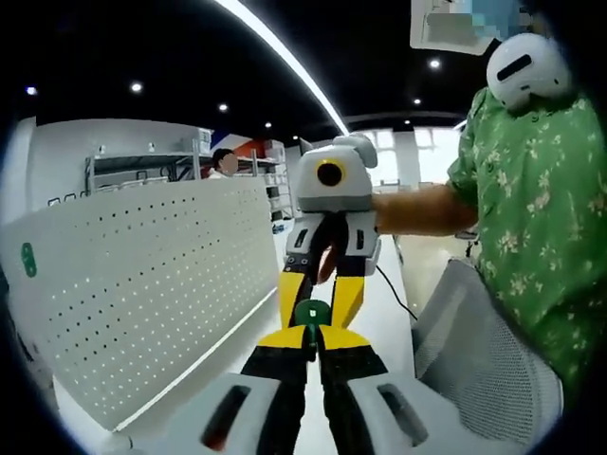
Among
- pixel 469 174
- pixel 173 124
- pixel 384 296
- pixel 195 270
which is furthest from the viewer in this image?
pixel 173 124

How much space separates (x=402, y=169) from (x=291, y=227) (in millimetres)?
4658

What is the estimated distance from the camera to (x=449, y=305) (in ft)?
0.946

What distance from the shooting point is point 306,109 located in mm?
3946

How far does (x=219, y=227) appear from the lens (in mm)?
433

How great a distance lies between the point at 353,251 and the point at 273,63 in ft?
10.421

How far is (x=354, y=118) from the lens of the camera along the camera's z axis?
14.722 ft

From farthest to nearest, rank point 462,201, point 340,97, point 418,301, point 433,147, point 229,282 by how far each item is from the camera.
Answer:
point 433,147
point 340,97
point 418,301
point 229,282
point 462,201

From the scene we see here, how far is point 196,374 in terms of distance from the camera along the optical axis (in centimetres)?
28.4

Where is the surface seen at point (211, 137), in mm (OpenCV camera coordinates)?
(-1914, -1855, 3322)

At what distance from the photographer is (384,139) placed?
5.166 meters

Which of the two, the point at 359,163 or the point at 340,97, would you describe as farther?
the point at 340,97

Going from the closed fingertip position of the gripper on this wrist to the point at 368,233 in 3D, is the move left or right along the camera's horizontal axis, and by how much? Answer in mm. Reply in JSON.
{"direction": "right", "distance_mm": 56}

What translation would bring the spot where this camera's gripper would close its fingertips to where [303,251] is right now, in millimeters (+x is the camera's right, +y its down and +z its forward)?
(-2, -33, 49)

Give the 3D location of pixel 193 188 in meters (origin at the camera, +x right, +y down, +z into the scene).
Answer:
(-0.238, -0.090, 0.361)

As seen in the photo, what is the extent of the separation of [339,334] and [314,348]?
21 mm

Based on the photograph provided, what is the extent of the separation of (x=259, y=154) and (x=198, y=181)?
480.4cm

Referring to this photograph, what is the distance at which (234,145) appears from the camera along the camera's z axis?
13.013 feet

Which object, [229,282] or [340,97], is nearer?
[229,282]

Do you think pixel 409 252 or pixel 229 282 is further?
pixel 409 252

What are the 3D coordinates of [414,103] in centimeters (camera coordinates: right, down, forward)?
(251.7, -303.3, 354.4)

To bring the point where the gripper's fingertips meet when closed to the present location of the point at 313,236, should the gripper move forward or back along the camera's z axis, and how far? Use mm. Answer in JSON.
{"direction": "forward", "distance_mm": 62}

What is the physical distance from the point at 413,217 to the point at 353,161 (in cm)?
16.9

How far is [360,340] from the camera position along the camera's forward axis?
0.082 m

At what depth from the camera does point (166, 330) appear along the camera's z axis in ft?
0.878

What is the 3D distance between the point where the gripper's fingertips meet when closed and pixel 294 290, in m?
0.021

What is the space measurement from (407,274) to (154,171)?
12.496ft
